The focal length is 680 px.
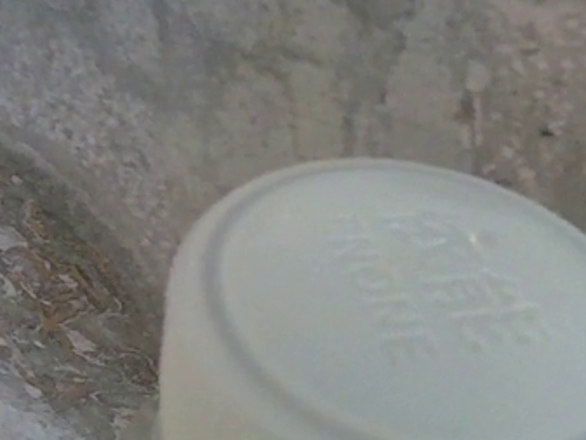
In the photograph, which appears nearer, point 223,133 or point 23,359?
point 223,133

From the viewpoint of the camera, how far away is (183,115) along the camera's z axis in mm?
76

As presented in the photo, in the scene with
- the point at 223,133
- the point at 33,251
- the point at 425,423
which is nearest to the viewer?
the point at 425,423

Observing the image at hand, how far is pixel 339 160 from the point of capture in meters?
0.072

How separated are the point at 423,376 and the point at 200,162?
0.036 metres

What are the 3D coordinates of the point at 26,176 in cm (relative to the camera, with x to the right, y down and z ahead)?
(-3.5, -0.6, 8.9)

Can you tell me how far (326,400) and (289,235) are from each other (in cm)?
1.7

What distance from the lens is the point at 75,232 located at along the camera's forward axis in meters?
0.091

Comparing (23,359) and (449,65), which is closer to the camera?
(449,65)

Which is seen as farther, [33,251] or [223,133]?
[33,251]

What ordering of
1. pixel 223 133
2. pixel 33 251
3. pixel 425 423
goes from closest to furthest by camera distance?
pixel 425 423 → pixel 223 133 → pixel 33 251

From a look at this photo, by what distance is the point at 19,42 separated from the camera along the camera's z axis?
0.253 feet

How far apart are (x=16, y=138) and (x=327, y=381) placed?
0.174ft

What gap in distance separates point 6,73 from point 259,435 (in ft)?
0.174

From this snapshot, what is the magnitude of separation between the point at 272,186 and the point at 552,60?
1.13 inches

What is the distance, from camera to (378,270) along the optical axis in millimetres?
63

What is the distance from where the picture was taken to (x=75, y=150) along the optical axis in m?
0.083

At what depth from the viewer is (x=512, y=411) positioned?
0.056m

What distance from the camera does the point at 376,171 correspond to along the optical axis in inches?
2.72

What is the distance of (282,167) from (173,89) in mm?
15

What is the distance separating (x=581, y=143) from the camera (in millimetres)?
63

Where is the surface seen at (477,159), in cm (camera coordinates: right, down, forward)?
(1.8, -0.6, 6.7)

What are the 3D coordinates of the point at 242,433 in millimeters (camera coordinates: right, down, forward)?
(-4, 18, 57)
